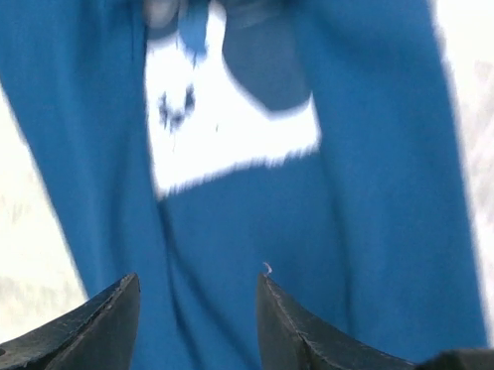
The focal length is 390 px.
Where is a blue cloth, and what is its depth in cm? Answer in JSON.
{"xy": [359, 223], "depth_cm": 24.6}
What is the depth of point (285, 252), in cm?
25.5
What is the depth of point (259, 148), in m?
0.239
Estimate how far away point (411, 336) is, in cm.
26.3
